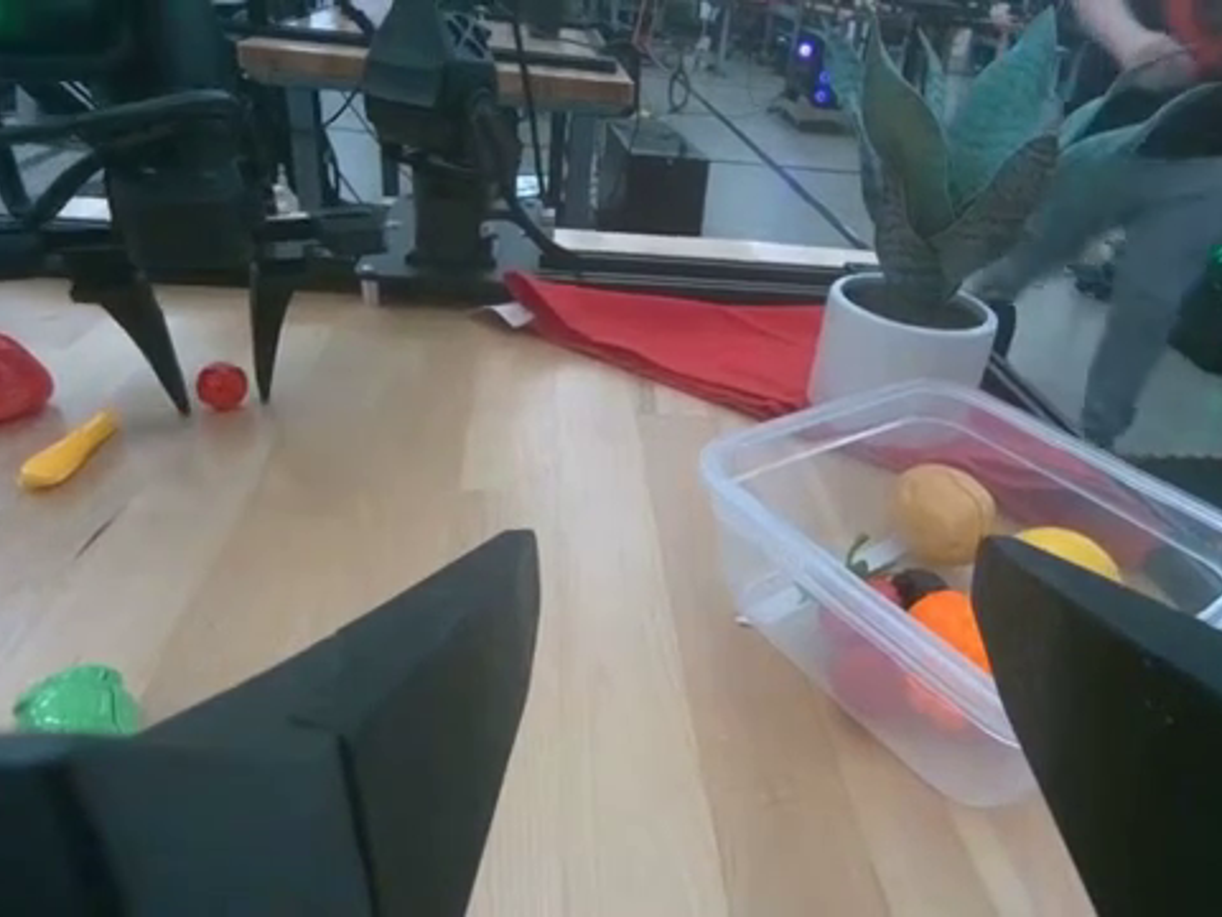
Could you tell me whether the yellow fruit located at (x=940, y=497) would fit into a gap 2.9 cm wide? no
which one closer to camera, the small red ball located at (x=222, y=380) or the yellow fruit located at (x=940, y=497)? yellow fruit
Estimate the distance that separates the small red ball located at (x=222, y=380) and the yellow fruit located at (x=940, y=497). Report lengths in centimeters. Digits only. 37
